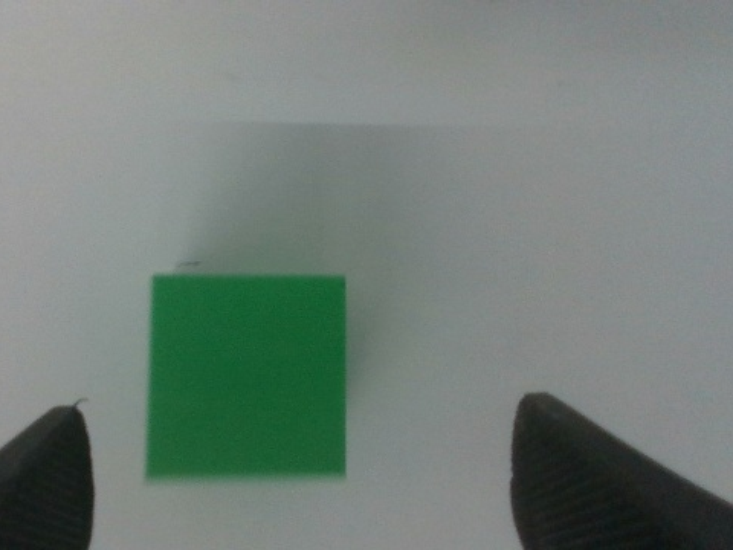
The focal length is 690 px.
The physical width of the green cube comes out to 51 millimetres.
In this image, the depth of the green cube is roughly 171 millimetres.
